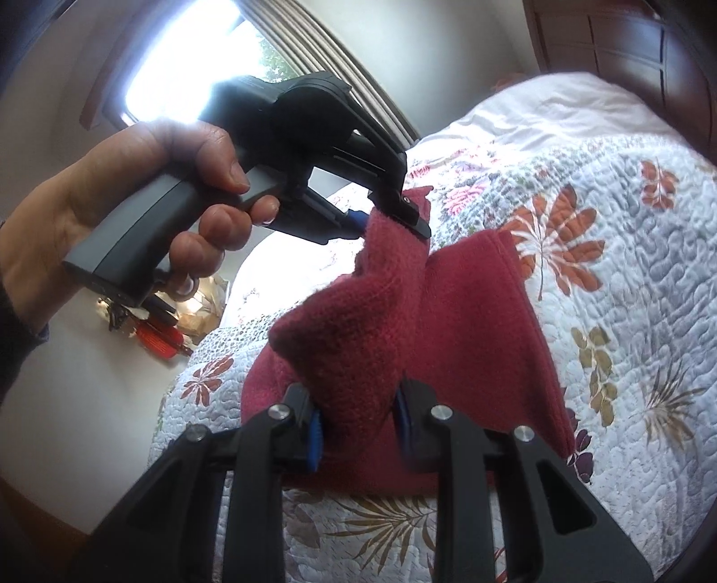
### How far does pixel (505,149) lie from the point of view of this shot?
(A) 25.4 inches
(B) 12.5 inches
A

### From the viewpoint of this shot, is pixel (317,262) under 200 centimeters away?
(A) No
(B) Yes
B

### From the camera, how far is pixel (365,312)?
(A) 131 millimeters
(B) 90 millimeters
B

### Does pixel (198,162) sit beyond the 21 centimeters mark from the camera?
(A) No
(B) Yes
A

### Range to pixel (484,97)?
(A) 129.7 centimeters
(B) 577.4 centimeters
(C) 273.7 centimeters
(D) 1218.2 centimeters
A

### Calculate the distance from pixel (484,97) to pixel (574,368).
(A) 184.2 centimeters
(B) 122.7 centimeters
A

